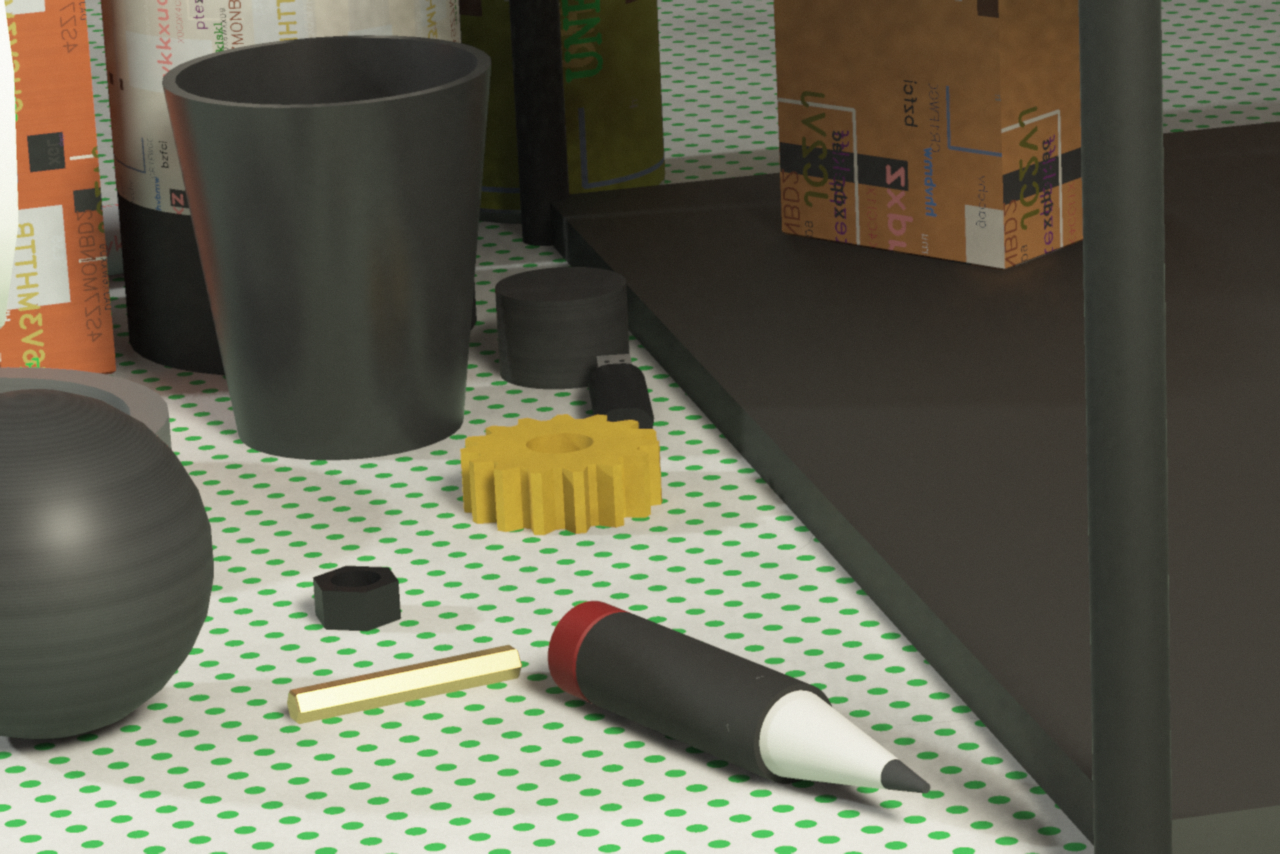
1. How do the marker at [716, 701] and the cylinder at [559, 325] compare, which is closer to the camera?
The marker.
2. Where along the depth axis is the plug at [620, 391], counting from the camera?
About 103.2cm.
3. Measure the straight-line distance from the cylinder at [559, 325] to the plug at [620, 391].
About 4.1cm.
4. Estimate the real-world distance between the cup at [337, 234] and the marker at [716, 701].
About 21.8cm.
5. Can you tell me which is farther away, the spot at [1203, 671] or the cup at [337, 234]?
The cup at [337, 234].
